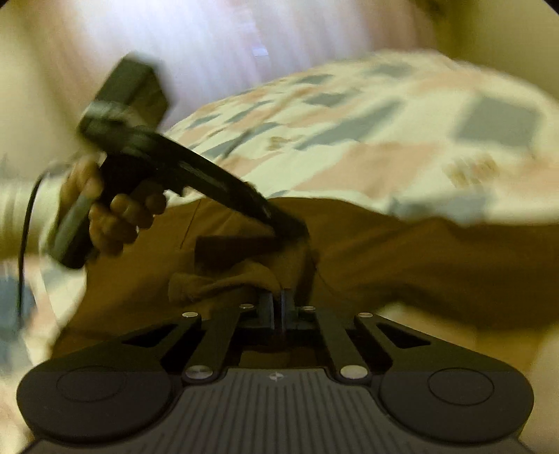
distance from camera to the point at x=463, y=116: 29.3 cm
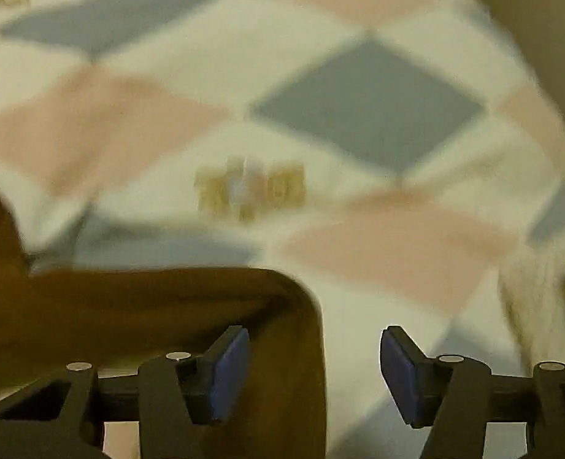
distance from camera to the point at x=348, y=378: 28.6 cm
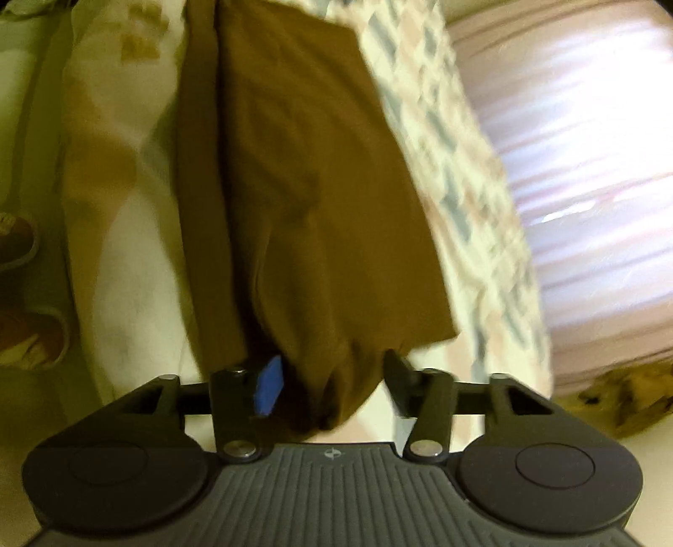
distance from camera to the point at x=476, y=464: 5.0 cm
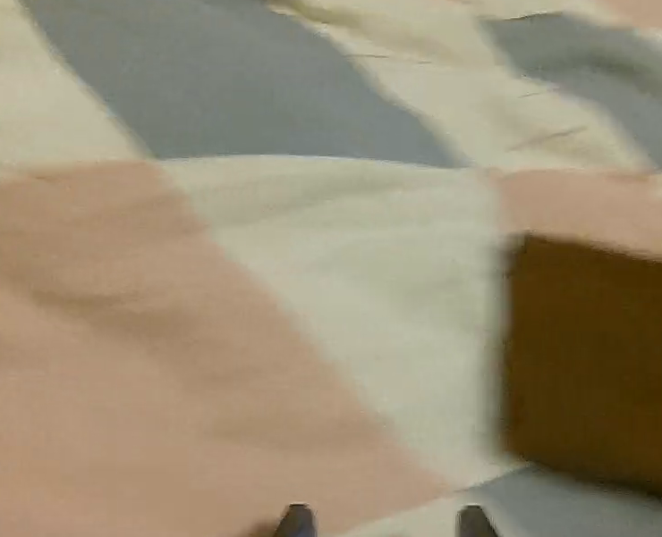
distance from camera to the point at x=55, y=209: 16.6 cm
